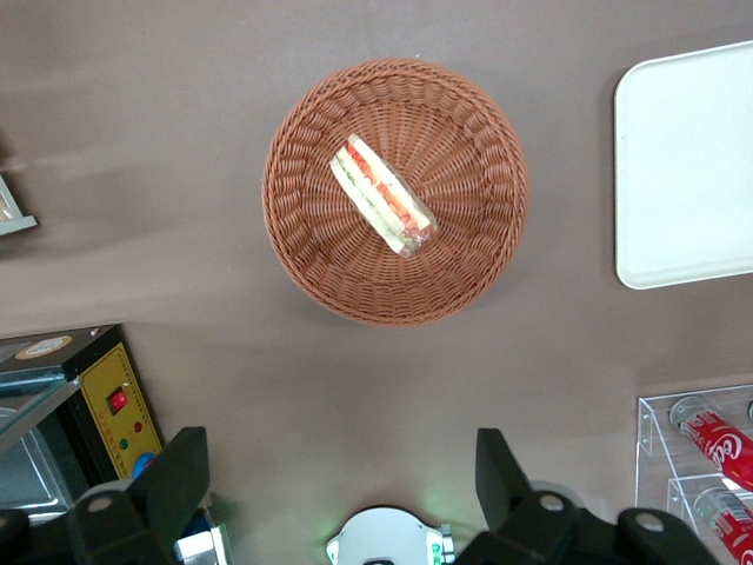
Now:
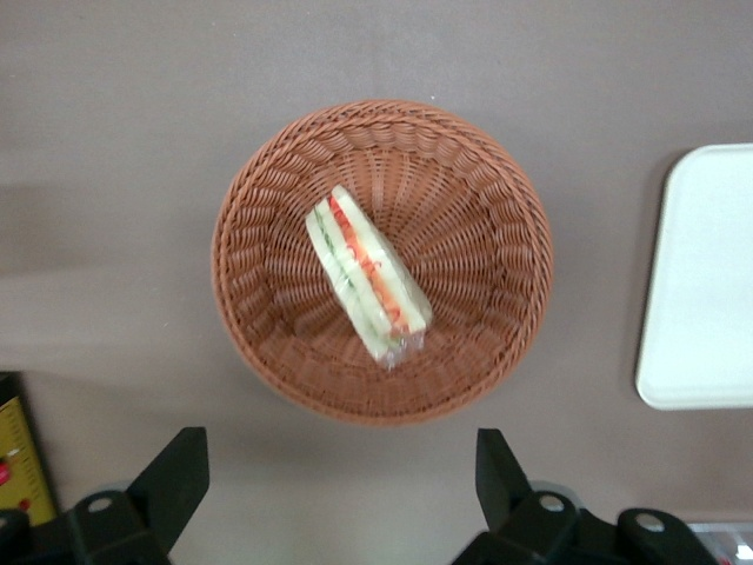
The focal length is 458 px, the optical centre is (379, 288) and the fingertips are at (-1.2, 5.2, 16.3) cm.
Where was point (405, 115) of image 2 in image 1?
[396, 69]
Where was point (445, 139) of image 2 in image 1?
[429, 84]
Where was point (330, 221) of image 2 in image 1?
[349, 162]
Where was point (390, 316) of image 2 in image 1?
[403, 219]
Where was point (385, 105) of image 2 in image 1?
[379, 64]
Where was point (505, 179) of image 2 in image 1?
[480, 109]
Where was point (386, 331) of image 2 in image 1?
[401, 230]
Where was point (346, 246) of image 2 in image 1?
[364, 177]
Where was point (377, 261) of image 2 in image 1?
[388, 183]
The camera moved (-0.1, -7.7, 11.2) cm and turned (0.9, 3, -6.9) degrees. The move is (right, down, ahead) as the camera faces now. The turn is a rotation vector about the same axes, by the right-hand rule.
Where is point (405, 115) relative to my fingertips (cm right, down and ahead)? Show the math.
Match in image 1: (396, 69)
Lens distortion: small
Without the rotation = (396, 69) rotated by (-0.9, -3, 6.9) degrees = (398, 80)
Parallax in y = 80 − 115 = -35 px
Pixels from centre = 80 − 288 = -208 px
Depth = (focal length × move down − pixels from centre × move ahead) ÷ parallax = (458 × (-7.7) − (-208) × 11.2) ÷ (-35) = (-3526.6 − (-2329.6)) ÷ (-35) = -1197 ÷ (-35) = 34.2 cm
Right of the camera = (x − centre x) × depth ÷ focal length = (405 − 379) × 34.2 ÷ 458 = 1.9 cm
Down from the camera = (y − centre y) × depth ÷ focal length = (115 − 288) × 34.2 ÷ 458 = -12.9 cm
From the fingertips = (right, down, depth) − fingertips = (1.9, -12.9, 34.2) − (-1.2, 5.2, 16.3) = (3.1, -18.1, 17.9) cm
Between the fingers? no
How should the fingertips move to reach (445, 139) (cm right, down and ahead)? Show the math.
Match in image 1: (429, 84)
Lens distortion: small
Without the rotation = (429, 84) rotated by (-0.9, -3, 6.9) degrees = (428, 100)
Parallax in y = 100 − 139 = -39 px
Pixels from centre = 100 − 288 = -188 px
Depth = (focal length × move down − pixels from centre × move ahead) ÷ parallax = (458 × (-7.7) − (-188) × 11.2) ÷ (-39) = (-3526.6 − (-2105.6)) ÷ (-39) = -1421 ÷ (-39) = 36.4 cm
Right of the camera = (x − centre x) × depth ÷ focal length = (445 − 379) × 36.4 ÷ 458 = 5.2 cm
Down from the camera = (y − centre y) × depth ÷ focal length = (139 − 288) × 36.4 ÷ 458 = -11.8 cm
From the fingertips = (right, down, depth) − fingertips = (5.2, -11.8, 36.4) − (-1.2, 5.2, 16.3) = (6.4, -17.0, 20.1) cm
Between the fingers? no
